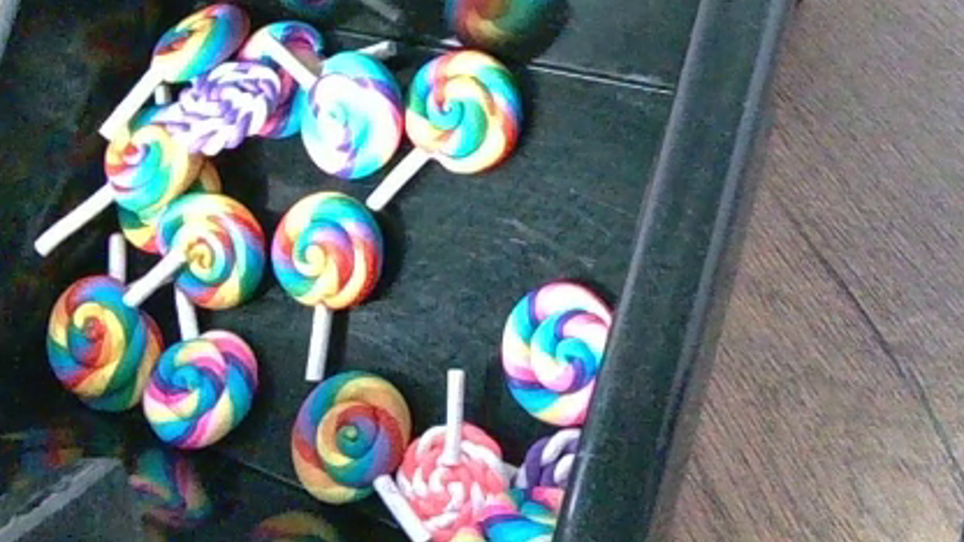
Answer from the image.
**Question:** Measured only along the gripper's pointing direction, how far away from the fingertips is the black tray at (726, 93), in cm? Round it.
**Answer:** 2 cm more.

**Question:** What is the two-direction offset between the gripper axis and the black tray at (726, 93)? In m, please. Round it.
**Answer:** It's 0.02 m right and 0.04 m up in the gripper's frame.

